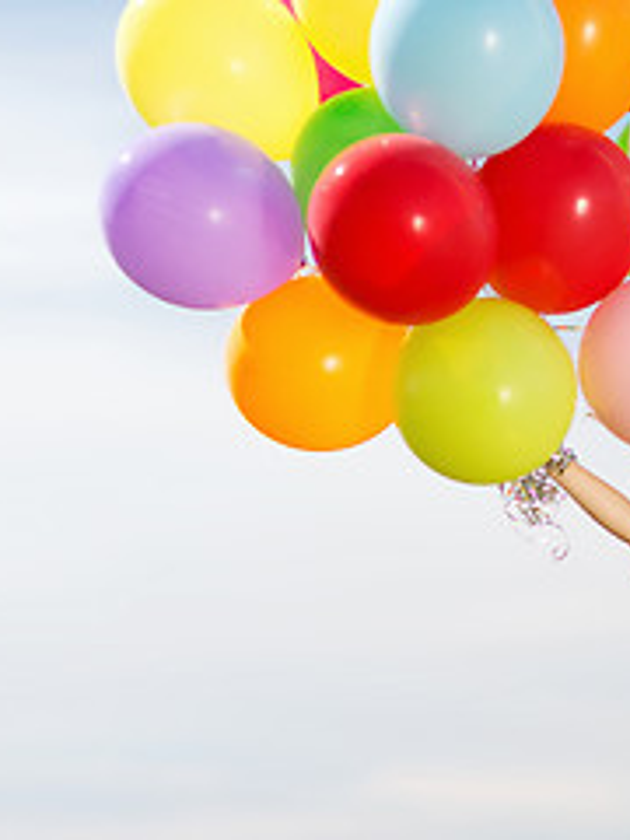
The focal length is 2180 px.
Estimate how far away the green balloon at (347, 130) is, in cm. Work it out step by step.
Edge pixels: (292, 187), (384, 107)
Physical size ≈ 30.5 cm
Size in pixels = √((384 − 292)² + (187 − 107)²) = 122 px
Distance = focal length × physical size ÷ size in pixels = 2180 × 30.5 ÷ 122 = 545.0 cm
